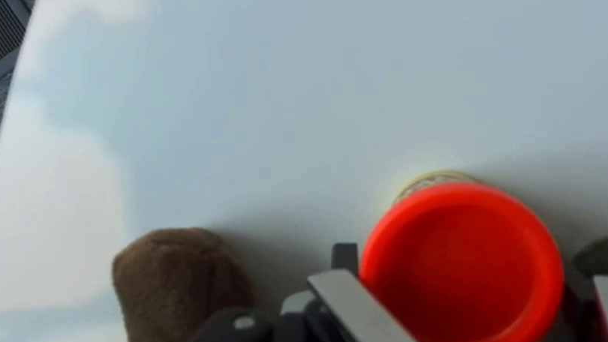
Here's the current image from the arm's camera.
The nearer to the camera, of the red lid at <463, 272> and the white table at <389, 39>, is the red lid.
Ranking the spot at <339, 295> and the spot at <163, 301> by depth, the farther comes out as the spot at <163, 301>.
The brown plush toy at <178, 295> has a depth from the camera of 16.4 centimeters.
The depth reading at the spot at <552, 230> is 18.6 centimeters.
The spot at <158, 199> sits 20.7 centimeters from the camera.
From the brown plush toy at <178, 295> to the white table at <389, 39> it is 10.5 centimeters.
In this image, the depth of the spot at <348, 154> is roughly 19.2 centimeters.
